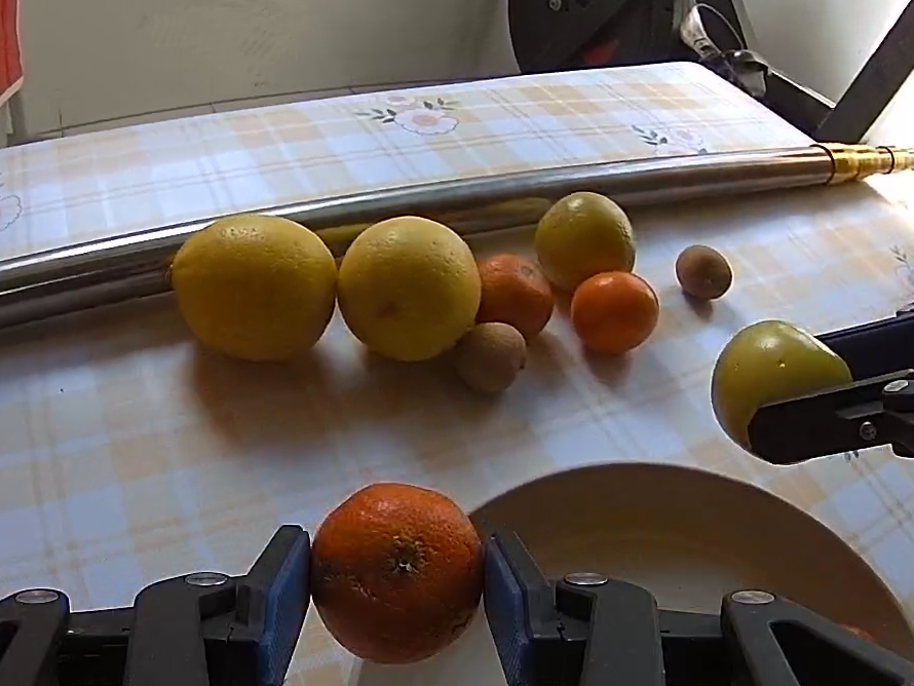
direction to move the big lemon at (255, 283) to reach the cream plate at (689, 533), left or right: right
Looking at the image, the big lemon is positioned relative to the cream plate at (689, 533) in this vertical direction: up.
